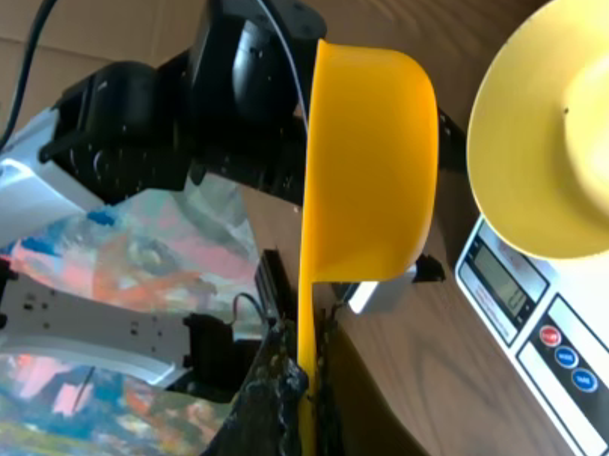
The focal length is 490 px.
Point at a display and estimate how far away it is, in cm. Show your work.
Pixel: (508, 291)
Edges: (479, 251), (520, 307)
Apparent span = √((520 - 479)² + (307 - 251)²) = 69 px
Real span ≈ 4.6 cm
Depth = focal length × real span / apparent span = 490 × 4.6 / 69 = 32.7 cm
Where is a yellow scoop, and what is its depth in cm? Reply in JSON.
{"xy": [374, 131], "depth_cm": 10.5}
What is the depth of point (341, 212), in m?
0.10
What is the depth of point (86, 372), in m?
1.37
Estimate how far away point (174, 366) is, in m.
0.51
